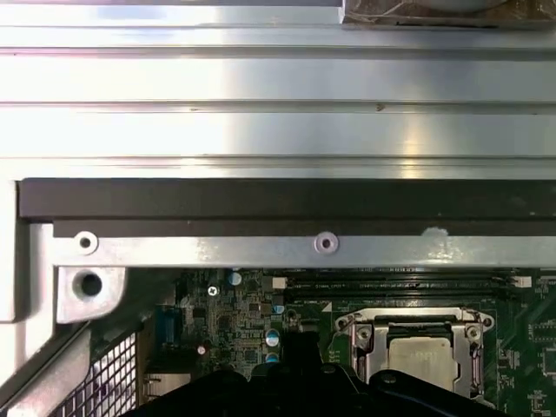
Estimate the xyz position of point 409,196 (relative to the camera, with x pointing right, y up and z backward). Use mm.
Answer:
(28, 3, -71)

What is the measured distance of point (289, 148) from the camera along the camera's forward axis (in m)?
0.25

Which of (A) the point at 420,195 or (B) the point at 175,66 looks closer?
(A) the point at 420,195

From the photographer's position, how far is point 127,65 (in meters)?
0.25

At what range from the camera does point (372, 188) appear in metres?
0.07

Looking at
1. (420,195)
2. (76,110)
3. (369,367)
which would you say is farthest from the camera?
(76,110)

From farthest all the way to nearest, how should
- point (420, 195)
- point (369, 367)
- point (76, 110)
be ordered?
point (76, 110)
point (369, 367)
point (420, 195)

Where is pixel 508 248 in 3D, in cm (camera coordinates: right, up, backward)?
(4.9, -0.8, -7.2)

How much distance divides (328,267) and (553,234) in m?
0.05

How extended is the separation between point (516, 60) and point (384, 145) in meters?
0.12

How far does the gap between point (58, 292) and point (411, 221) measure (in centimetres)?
7.7

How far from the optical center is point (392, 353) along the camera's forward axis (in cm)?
21.1

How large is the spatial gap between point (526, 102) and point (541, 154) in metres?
0.04

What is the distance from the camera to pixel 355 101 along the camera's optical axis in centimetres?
25.0

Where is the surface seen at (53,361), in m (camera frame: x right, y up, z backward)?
(-0.055, -0.037, -0.084)

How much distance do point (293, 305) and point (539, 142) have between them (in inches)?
8.42

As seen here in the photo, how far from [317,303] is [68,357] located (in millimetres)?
156

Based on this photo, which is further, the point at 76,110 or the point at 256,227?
the point at 76,110

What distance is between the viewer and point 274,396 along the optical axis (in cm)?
9.8

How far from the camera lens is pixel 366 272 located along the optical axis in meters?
0.22

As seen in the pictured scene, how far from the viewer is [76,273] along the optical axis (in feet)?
0.24

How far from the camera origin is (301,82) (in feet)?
0.82

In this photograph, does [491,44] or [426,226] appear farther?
[491,44]
